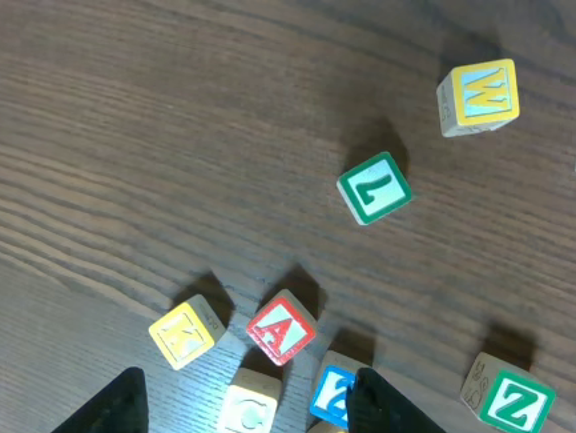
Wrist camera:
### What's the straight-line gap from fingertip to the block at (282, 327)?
147 mm.

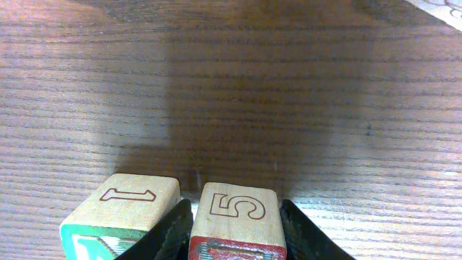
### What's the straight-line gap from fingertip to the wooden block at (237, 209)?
13 mm.

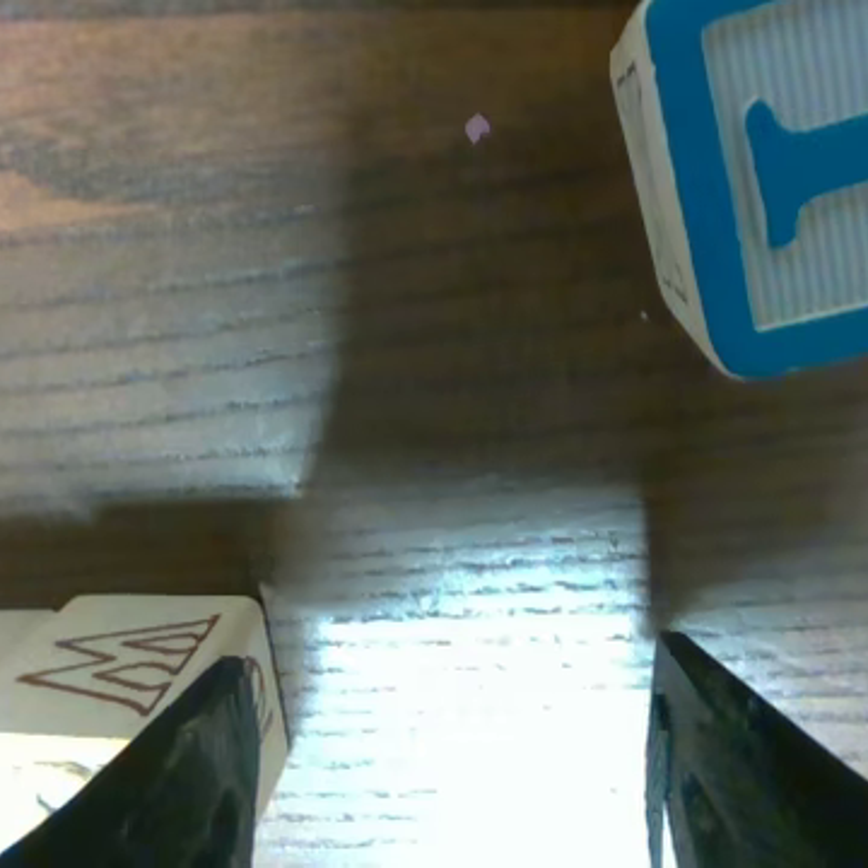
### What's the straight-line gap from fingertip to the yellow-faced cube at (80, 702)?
41 mm.

